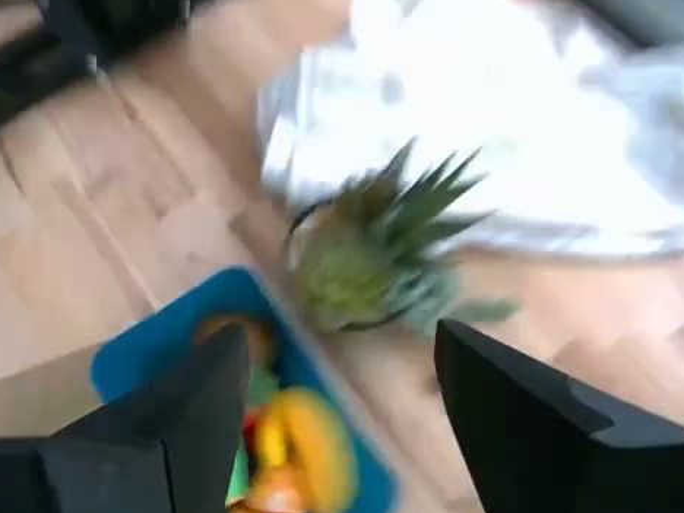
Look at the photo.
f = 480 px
Operator: Quick one: depth of the surface at (623, 206)? [meters]
Robot: 0.389 m
Operator: Of the two, the surface at (221, 500) and the surface at (312, 247), which is closest to the camera?
Robot: The surface at (221, 500)
Operator: 0.2 m — is the surface at (260, 430) closer than that to the camera?
Robot: No
Operator: what is distance of the surface at (287, 67) to the camera
[meters]
Robot: 0.426 m
Operator: Find the depth of the surface at (335, 136). [meters]
Robot: 0.405 m
Operator: Based on this photo, what's the distance between the surface at (260, 430) and the surface at (599, 88)? [meters]
Robot: 0.398 m
Operator: In this picture, how far from the camera is the surface at (599, 88)? [meters]
Robot: 0.426 m
